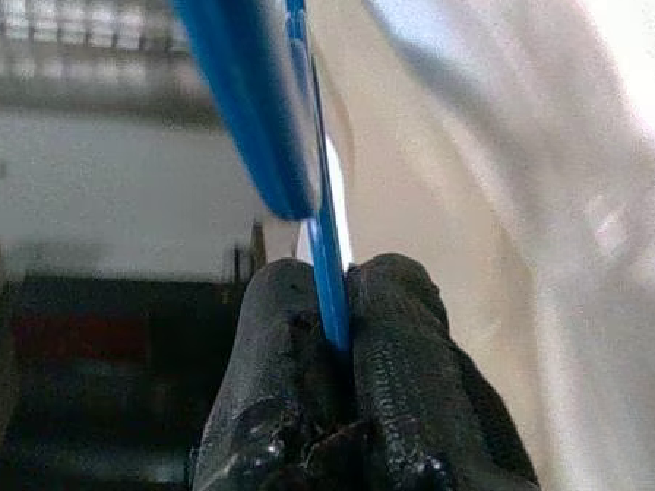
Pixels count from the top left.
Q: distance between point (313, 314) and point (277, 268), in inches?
0.6 in
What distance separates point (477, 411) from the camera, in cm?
6.3 cm
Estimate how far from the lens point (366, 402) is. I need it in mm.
65 mm
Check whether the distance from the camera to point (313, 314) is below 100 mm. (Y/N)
Y
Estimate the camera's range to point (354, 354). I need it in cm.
7.2 cm
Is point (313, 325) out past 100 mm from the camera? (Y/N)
N
